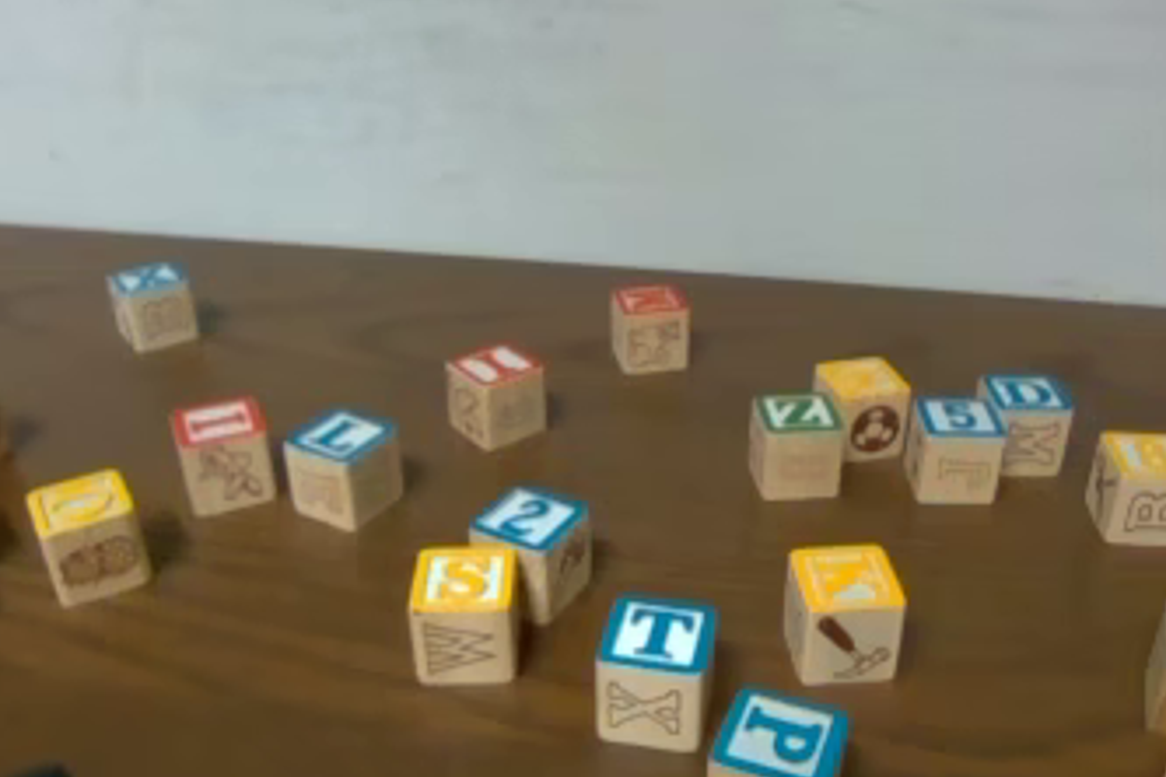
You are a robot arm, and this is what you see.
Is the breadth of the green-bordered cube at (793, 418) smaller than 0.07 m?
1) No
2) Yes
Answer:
2) Yes
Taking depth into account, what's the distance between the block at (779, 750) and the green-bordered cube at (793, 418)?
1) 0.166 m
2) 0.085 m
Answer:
1) 0.166 m
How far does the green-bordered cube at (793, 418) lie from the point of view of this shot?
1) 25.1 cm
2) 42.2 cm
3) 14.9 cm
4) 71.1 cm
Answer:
2) 42.2 cm
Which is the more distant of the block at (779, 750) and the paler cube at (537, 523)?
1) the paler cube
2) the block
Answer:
1) the paler cube
